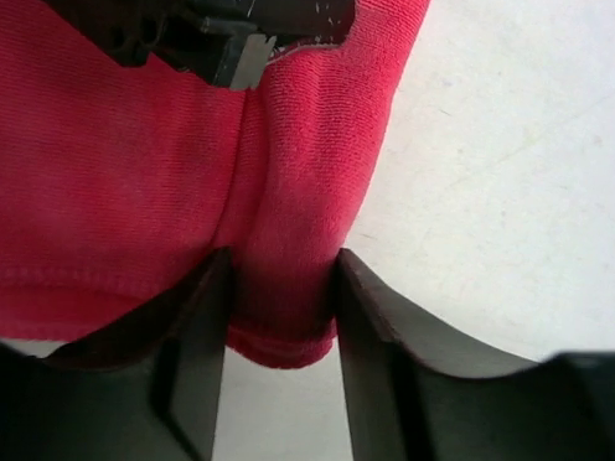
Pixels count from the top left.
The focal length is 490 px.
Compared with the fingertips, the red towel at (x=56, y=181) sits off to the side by 62mm left.
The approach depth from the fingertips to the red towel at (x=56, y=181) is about 8mm.
